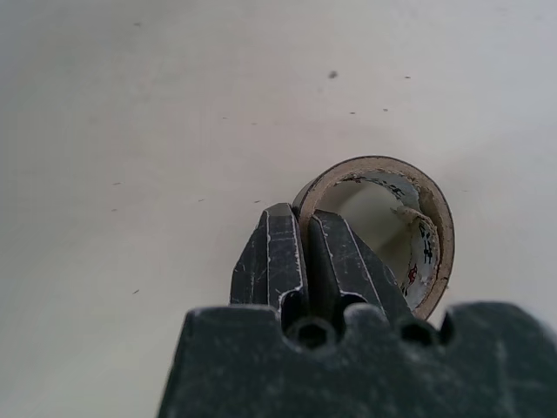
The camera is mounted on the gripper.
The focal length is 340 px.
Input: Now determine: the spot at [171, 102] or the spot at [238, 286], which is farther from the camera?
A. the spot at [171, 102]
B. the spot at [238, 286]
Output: A.
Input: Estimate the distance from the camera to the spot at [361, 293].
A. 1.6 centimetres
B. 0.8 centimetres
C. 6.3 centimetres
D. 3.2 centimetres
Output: C.
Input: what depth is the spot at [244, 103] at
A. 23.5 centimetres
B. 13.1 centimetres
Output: B.
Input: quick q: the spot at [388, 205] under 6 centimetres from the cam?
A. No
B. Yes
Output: A.
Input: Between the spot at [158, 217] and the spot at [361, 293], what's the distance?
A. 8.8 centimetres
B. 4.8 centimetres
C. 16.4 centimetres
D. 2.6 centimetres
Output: A.
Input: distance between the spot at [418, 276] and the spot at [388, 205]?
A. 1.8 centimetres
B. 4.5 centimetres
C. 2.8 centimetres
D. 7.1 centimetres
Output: C.
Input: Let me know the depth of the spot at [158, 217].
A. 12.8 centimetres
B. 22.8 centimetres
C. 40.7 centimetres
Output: A.
